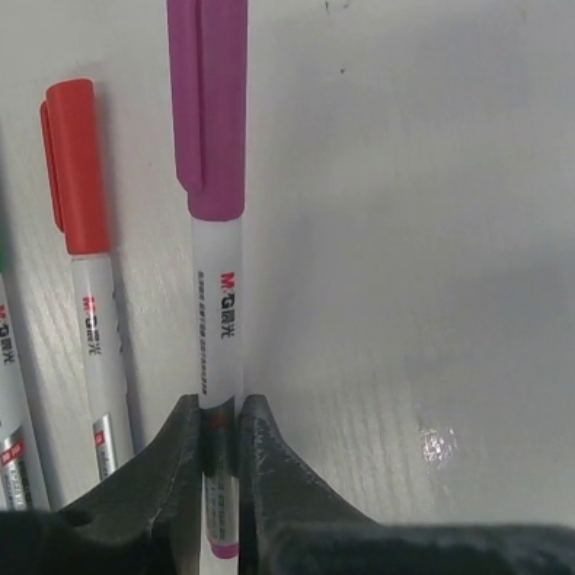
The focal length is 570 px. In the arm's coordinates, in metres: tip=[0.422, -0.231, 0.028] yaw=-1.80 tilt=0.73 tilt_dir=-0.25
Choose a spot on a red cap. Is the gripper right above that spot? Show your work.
Red cap: at (67, 111)
Spot straight below the gripper: (226, 407)
Gap right in the image: about -0.038 m
Gap up in the image: about 0.073 m
Image right, in the arm's axes = (cos(yaw), sin(yaw)) = (cos(-1.80), sin(-1.80)) = (-0.227, -0.974)
Image up, in the arm's axes = (-sin(yaw), cos(yaw)) = (0.974, -0.227)
Move = gap right * image right + gap up * image up = -0.038 * (-0.227, -0.974) + 0.073 * (0.974, -0.227) = (0.080, 0.020) m
Target = tip + move = (0.422, -0.231) + (0.080, 0.020) = (0.502, -0.211) m
Distance to move = sqrt(0.080^2 + 0.020^2) = 0.082 m
Lined up (within 0.02 m)? 0.082 >= 0.02, so no
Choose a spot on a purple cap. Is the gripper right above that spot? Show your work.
Purple cap: at (207, 0)
Spot straight below the gripper: (226, 407)
Gap right in the image: about 0.000 m
Gap up in the image: about 0.077 m
Image right, in the arm's axes = (cos(yaw), sin(yaw)) = (cos(-1.80), sin(-1.80)) = (-0.227, -0.974)
Image up, in the arm's axes = (-sin(yaw), cos(yaw)) = (0.974, -0.227)
Move = gap right * image right + gap up * image up = 0.000 * (-0.227, -0.974) + 0.077 * (0.974, -0.227) = (0.075, -0.017) m
Target = tip + move = (0.422, -0.231) + (0.075, -0.017) = (0.497, -0.248) m
Distance to move = sqrt(0.075^2 + (-0.017)^2) = 0.077 m
Lined up (within 0.02 m)? 0.077 >= 0.02, so no
